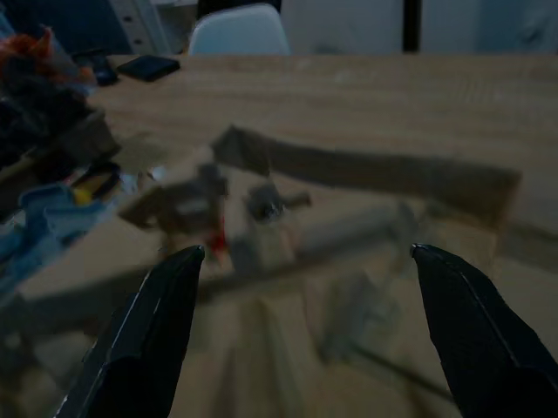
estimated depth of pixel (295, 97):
18.2 inches
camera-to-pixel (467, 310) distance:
3.0 inches
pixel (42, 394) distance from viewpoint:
7.3 inches
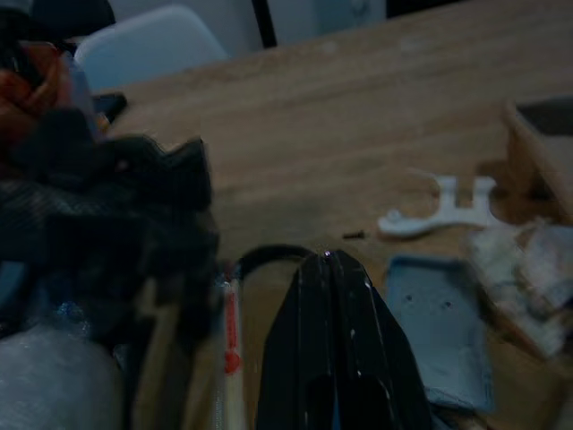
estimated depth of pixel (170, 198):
7.1 inches
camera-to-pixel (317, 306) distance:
3.2 inches
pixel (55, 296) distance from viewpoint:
6.0 inches
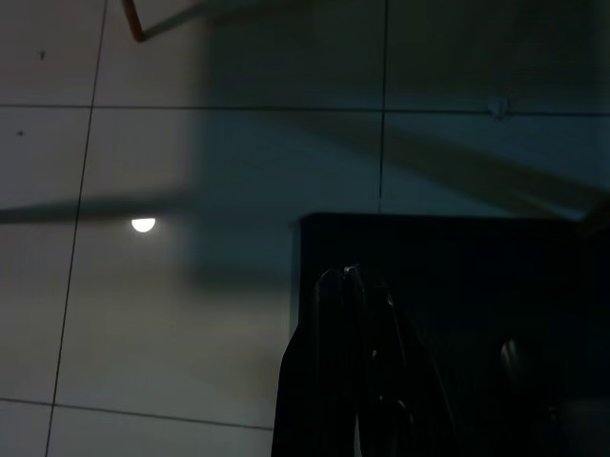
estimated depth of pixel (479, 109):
28.3 inches
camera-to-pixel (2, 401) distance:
28.5 inches
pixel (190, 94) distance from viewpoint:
30.7 inches
